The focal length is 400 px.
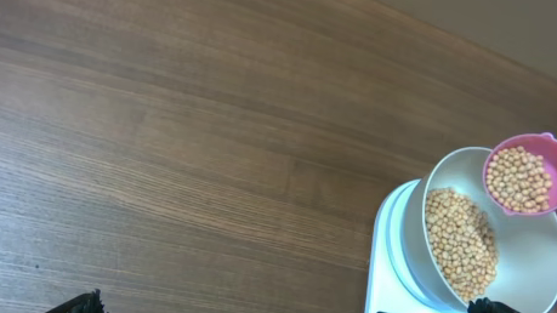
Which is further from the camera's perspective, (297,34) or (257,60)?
(297,34)

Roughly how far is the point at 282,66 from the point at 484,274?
0.324 meters

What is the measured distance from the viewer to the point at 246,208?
0.398 metres

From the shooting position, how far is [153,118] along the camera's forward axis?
1.333 feet

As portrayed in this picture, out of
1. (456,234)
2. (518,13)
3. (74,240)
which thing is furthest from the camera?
(518,13)

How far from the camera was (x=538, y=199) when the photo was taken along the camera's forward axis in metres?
0.320

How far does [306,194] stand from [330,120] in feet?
0.328

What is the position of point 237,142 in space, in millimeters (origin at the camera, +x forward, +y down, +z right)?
(422, -14, -43)

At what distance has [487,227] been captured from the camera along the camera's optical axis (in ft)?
1.379

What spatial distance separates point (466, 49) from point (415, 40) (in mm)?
91

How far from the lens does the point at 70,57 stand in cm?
40.6

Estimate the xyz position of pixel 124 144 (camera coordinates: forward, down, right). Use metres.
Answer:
(0.387, -0.011, -0.148)

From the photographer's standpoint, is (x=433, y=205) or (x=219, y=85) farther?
(x=219, y=85)

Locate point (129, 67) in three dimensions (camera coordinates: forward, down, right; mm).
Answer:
(420, -92, -154)

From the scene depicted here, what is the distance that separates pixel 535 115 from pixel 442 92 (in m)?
0.170

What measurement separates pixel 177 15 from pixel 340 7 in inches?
8.56

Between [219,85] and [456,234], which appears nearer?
[456,234]

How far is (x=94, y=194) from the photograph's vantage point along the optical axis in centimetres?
36.2

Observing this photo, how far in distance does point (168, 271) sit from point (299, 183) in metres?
0.159

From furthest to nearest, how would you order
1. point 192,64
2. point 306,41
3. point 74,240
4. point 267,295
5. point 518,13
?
1. point 518,13
2. point 306,41
3. point 192,64
4. point 267,295
5. point 74,240

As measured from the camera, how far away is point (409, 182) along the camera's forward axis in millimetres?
437

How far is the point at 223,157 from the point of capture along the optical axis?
1.351 ft

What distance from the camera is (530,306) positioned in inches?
13.57
